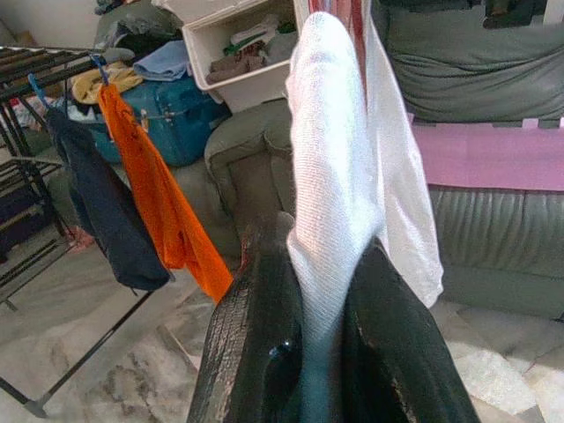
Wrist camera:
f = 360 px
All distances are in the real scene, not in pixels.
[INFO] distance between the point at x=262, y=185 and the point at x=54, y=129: 516 mm
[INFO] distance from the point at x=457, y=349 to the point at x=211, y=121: 950 mm
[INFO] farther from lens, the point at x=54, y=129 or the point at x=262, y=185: the point at x=262, y=185
